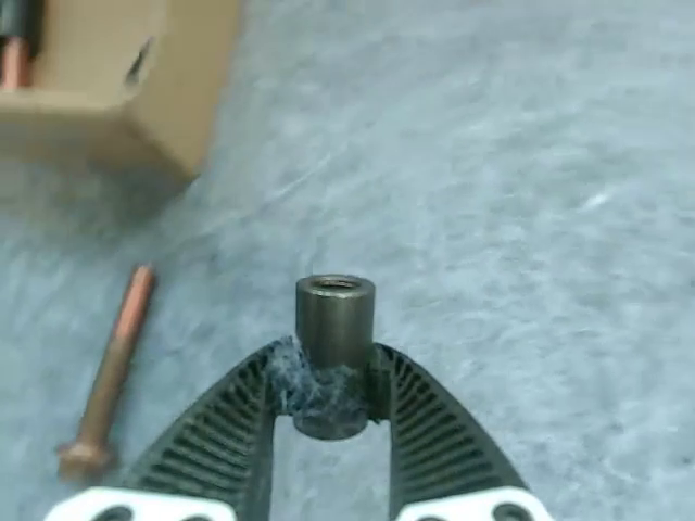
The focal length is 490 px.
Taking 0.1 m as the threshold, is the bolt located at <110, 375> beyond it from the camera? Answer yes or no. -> yes
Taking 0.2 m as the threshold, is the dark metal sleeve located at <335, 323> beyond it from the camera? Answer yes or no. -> no
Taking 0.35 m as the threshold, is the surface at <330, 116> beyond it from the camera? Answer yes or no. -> no
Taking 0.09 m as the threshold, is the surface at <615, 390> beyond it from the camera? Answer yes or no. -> yes
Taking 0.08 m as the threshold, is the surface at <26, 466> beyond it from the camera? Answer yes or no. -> yes
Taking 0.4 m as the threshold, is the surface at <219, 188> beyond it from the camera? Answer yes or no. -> no
